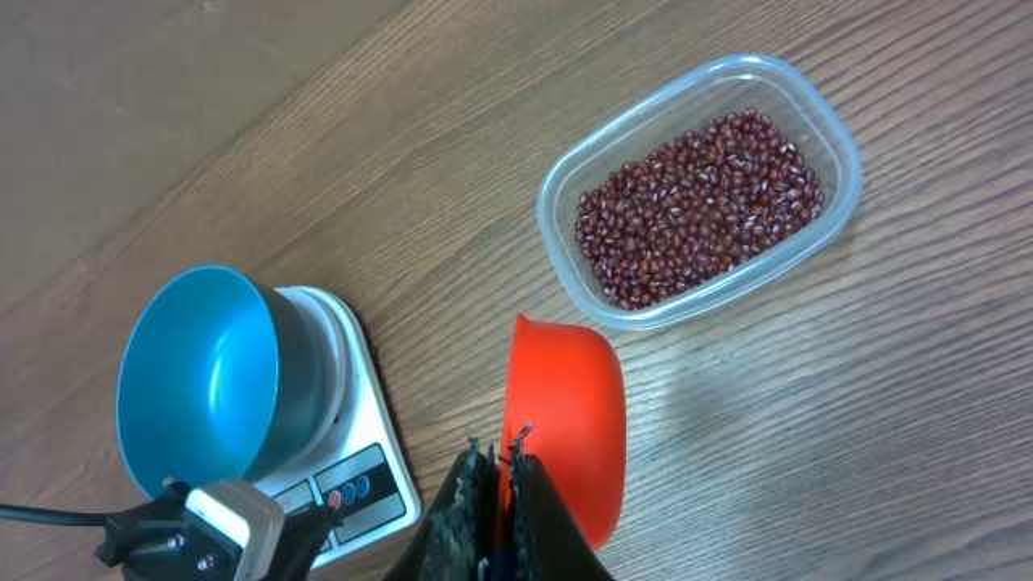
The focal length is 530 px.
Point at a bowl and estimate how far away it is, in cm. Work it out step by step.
Pixel: (740, 81)
Opposite edges: (562, 280), (832, 112)
Size in the image = √((832 − 562)² + (280 − 112)²) = 318 px
Actual size ≈ 15.7 cm
Distance from the camera = focal length × actual size ÷ size in the image = 530 × 15.7 ÷ 318 = 26.2 cm
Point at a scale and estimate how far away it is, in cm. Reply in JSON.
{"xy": [346, 473], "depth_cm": 39.3}
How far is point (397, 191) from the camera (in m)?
0.452
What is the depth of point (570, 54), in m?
0.408
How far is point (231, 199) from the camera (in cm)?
54.4
